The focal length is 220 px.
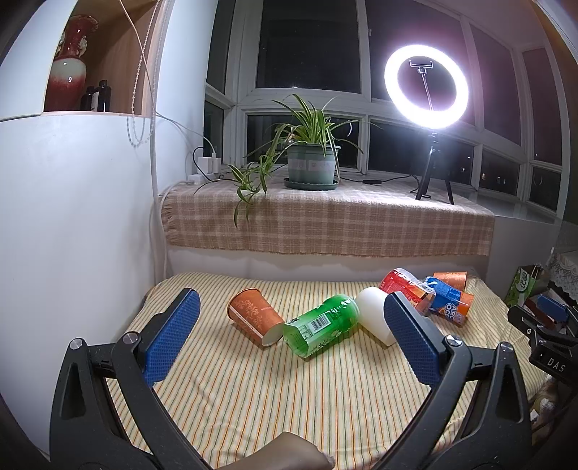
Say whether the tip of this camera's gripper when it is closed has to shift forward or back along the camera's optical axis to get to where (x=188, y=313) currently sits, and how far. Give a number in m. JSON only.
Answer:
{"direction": "back", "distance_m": 0.038}

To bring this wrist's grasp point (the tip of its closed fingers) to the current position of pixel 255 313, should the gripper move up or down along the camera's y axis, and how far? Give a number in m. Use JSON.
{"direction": "down", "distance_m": 0.094}

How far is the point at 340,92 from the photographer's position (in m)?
1.022

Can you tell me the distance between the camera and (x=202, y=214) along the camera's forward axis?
0.488 meters

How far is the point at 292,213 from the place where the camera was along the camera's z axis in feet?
1.575

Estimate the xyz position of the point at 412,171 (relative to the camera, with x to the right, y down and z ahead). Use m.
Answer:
(0.753, -0.351, 1.182)

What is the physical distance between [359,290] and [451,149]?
4.268ft

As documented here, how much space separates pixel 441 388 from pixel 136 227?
54.5 centimetres

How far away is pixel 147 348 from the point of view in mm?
60

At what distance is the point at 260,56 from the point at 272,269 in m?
1.169

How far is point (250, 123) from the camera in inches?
45.03

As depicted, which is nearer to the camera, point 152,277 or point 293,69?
point 152,277

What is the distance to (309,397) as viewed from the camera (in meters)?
0.231

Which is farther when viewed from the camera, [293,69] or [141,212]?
[293,69]

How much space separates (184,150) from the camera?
59.4 centimetres

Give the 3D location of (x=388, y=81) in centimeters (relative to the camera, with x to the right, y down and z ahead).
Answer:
(27.8, -41.4, 47.8)

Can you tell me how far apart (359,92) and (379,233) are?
95.1cm

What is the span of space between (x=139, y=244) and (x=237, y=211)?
248 millimetres

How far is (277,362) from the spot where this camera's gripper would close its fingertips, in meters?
0.230

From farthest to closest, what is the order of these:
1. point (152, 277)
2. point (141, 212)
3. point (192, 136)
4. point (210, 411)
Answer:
point (192, 136) > point (152, 277) > point (141, 212) > point (210, 411)

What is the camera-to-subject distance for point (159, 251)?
1.648 ft

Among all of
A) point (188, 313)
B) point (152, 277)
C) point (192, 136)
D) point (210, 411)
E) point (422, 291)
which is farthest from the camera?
point (192, 136)

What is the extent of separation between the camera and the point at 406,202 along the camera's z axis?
47.6 cm

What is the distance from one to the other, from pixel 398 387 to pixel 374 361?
62 millimetres

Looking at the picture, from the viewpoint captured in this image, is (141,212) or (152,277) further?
(152,277)

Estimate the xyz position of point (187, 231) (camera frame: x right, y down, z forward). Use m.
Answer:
(-0.249, 0.006, 0.503)

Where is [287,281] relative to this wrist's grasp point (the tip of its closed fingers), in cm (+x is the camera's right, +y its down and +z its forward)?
(-0.5, 9.4, 40.9)
